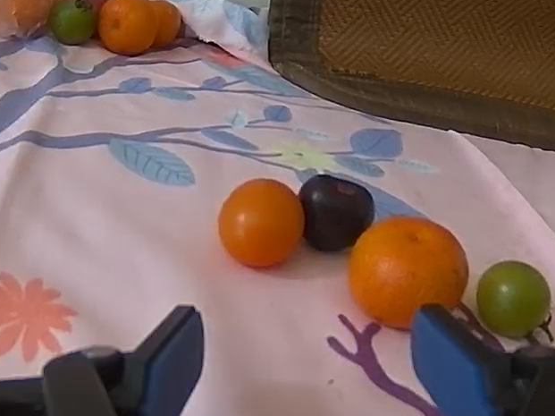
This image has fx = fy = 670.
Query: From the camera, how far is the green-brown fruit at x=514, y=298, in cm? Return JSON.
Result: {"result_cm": 22.4}
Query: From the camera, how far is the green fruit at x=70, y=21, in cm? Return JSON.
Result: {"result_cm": 36.9}
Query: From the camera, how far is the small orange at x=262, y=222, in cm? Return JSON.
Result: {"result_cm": 22.3}
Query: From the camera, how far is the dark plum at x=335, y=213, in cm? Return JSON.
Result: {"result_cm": 24.0}
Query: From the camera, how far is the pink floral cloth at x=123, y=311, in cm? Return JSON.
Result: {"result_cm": 19.1}
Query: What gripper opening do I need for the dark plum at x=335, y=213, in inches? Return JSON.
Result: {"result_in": 1.0}
